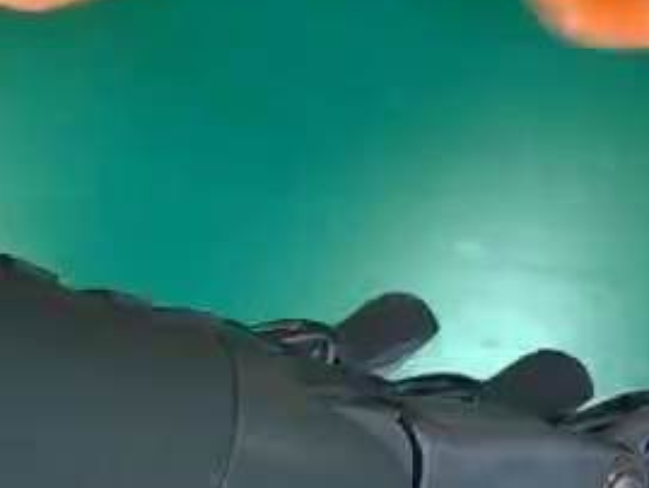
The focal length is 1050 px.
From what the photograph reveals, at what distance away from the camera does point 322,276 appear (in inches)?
14.09

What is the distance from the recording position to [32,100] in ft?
1.031

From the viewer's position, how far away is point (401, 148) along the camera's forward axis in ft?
0.972

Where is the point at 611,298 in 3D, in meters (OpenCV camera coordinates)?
(0.094, 0.018, 0.335)

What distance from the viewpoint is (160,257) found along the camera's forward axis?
368 mm

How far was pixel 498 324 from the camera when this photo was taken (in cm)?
36.1

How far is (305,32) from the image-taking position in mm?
267

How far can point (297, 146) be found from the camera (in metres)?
0.305

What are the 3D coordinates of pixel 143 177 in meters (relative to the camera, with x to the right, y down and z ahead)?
(-0.052, -0.021, 0.334)

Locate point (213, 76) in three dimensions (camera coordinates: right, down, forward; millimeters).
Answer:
(-28, -45, 288)

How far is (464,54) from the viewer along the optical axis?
0.260m

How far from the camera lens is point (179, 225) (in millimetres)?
351
